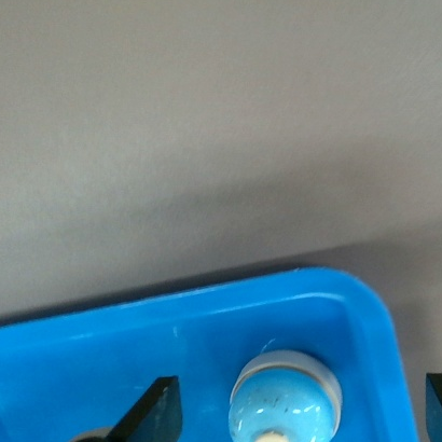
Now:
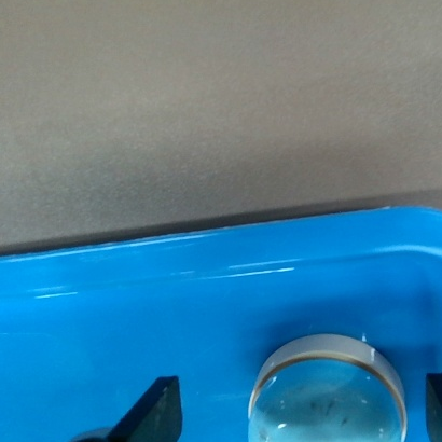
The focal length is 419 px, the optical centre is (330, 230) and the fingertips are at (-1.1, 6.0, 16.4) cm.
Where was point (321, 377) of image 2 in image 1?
[272, 381]
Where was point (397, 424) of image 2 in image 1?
[330, 410]
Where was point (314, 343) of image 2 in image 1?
[270, 357]
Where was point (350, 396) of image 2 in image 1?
[292, 393]
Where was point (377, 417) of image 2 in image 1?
[313, 406]
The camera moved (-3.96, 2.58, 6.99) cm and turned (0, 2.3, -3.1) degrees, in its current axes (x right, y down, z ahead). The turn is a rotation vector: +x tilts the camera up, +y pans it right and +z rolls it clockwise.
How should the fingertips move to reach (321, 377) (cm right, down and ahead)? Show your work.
Same point in image 1: (272, 381)
Lens distortion: small
Without the rotation = (272, 381) rotated by (0, -2.3, 3.1) degrees = (247, 378)
Parallax in x = 247 − 321 = -74 px
Pixels from centre = 247 − 330 = -83 px
Depth = (focal length × move right − pixels from centre × move ahead) / parallax = (419 × (-3.96) − (-83) × 6.99) / (-74) = (-1659.24 − (-580.17)) / (-74) = -1079.07 / (-74) = 14.6 cm
Right of the camera = (x − centre x) × depth / focal length = (321 − 330) × 14.6 / 419 = -0.3 cm
Down from the camera = (y − centre y) × depth / focal length = (377 − 230) × 14.6 / 419 = 5.1 cm
Offset = (right, down, depth) − fingertips = (-0.3, 5.1, 14.6) − (-1.1, 6.0, 16.4) = (0.8, -0.9, -1.8) cm
Between the fingers? yes
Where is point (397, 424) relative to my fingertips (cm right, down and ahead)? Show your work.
Same point in image 1: (330, 410)
Lens distortion: small
Without the rotation = (330, 410) rotated by (0, -2.3, 3.1) degrees = (303, 410)
Parallax in x = 303 − 397 = -94 px
Pixels from centre = 303 − 330 = -27 px
Depth = (focal length × move right − pixels from centre × move ahead) / parallax = (419 × (-3.96) − (-27) × 6.99) / (-94) = (-1659.24 − (-188.73)) / (-94) = -1470.51 / (-94) = 15.6 cm
Right of the camera = (x − centre x) × depth / focal length = (397 − 330) × 15.6 / 419 = 2.5 cm
Down from the camera = (y − centre y) × depth / focal length = (424 − 230) × 15.6 / 419 = 7.2 cm
Offset = (right, down, depth) − fingertips = (2.5, 7.2, 15.6) − (-1.1, 6.0, 16.4) = (3.6, 1.2, -0.8) cm
Between the fingers? maybe
